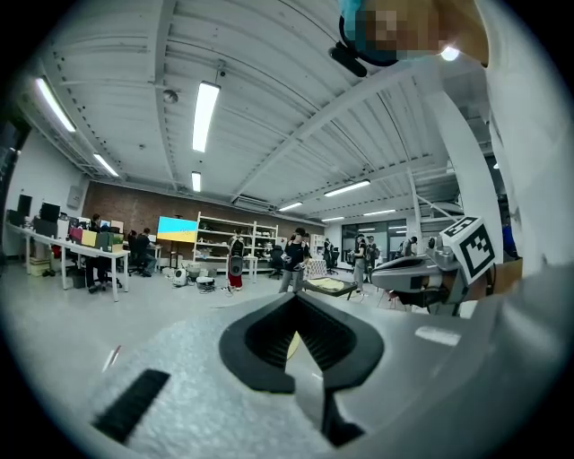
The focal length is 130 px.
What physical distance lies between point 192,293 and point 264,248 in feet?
10.29

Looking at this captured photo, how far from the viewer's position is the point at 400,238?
15.778 ft

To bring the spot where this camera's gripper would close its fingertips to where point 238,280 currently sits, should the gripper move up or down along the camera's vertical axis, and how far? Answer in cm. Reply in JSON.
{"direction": "down", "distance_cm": 127.4}

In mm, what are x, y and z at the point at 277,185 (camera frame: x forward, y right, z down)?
(3860, -424, -1196)

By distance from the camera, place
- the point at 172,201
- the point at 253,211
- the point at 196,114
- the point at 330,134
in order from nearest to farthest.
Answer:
the point at 196,114, the point at 330,134, the point at 172,201, the point at 253,211

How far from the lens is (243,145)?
220.7cm

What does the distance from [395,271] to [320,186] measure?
12.567 feet

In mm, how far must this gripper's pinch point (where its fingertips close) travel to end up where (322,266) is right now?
4197

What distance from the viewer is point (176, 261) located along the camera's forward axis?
358.4 cm

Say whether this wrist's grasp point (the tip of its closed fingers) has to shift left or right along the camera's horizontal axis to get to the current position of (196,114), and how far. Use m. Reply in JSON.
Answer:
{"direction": "left", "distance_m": 1.057}

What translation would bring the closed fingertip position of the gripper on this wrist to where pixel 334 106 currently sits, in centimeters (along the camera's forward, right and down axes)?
(116.0, 49.3, -148.8)

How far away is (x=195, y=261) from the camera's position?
13.093 feet

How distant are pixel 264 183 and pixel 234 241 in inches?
72.43

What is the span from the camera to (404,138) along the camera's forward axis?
1580 millimetres

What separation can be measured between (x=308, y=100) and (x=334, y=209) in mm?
4619

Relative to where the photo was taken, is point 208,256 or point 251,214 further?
point 251,214

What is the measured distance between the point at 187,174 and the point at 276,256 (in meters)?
3.98

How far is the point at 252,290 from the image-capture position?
3.09 meters

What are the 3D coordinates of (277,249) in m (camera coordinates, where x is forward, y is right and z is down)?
(5.144, -0.557, 0.916)

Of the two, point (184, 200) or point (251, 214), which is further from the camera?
point (251, 214)

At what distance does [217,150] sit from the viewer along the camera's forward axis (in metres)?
2.28

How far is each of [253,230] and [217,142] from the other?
3.44 metres

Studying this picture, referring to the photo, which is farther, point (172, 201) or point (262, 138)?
point (172, 201)

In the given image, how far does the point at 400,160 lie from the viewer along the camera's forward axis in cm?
213.7

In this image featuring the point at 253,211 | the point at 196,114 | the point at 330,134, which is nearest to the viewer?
the point at 196,114

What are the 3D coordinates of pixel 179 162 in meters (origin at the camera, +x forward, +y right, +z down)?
(2.533, -2.693, -1.521)

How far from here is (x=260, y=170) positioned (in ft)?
9.05
